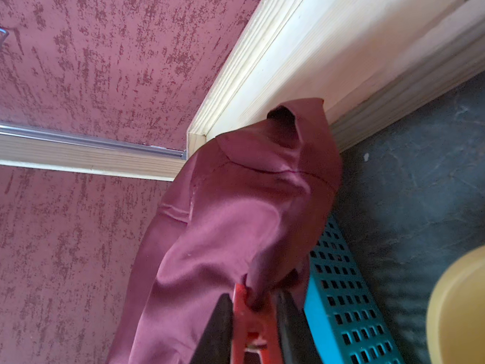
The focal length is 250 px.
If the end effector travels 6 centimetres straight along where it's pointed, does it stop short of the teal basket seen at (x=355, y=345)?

No

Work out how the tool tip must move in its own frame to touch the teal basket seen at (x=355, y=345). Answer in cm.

The gripper should go 6.6 centimetres to the right, 8.0 centimetres down and 3.3 centimetres forward.

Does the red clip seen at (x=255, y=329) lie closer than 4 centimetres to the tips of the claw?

Yes

